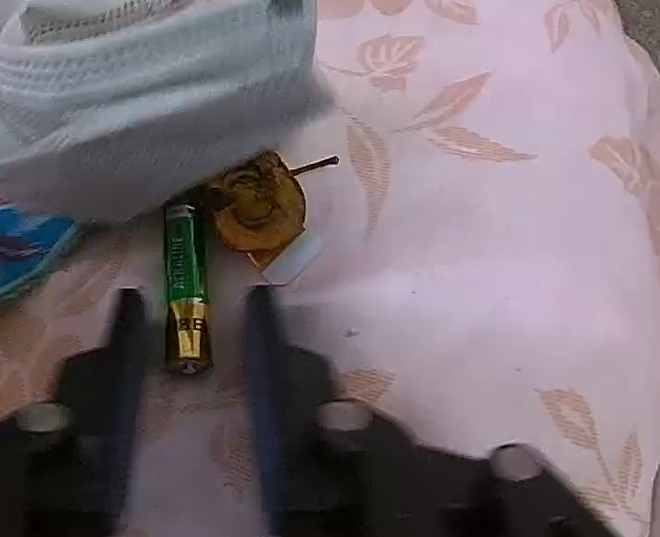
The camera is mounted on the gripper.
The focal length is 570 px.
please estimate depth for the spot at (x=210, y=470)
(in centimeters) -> Approx. 10 centimeters
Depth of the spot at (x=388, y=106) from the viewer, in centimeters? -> Approx. 15 centimeters
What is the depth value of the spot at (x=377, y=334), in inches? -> Approx. 5 inches
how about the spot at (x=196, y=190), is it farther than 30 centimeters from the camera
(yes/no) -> No
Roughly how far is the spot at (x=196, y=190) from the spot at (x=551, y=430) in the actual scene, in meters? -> Approx. 0.09 meters
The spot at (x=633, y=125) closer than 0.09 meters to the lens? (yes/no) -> No
